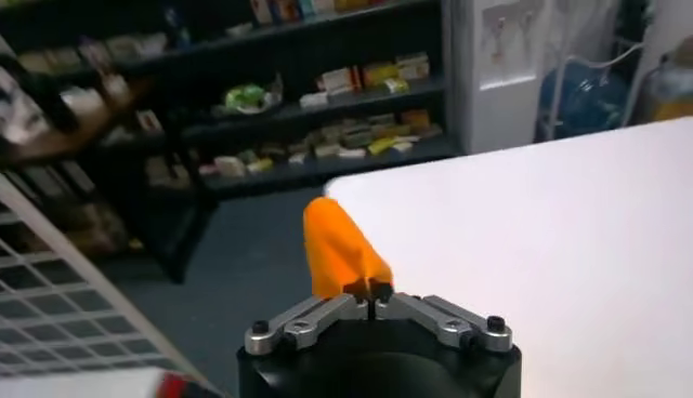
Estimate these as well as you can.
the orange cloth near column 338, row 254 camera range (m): 0.26
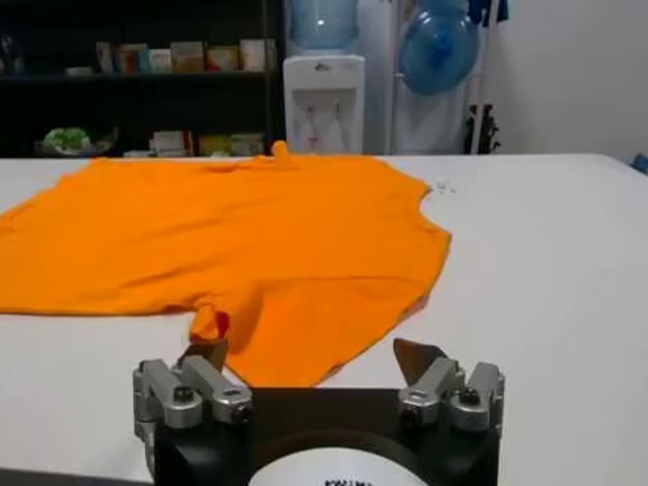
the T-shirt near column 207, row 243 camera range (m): 0.46
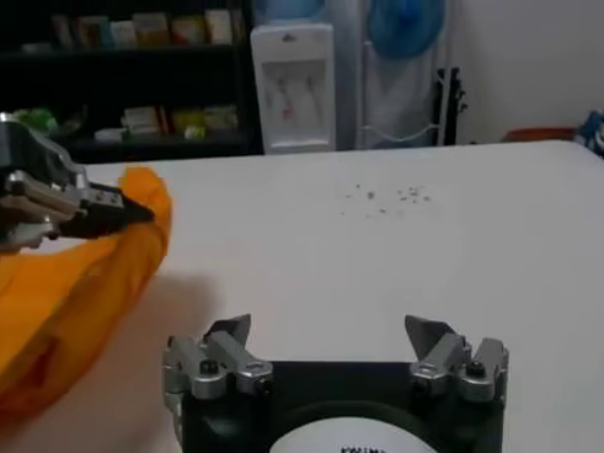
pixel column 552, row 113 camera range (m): 1.86
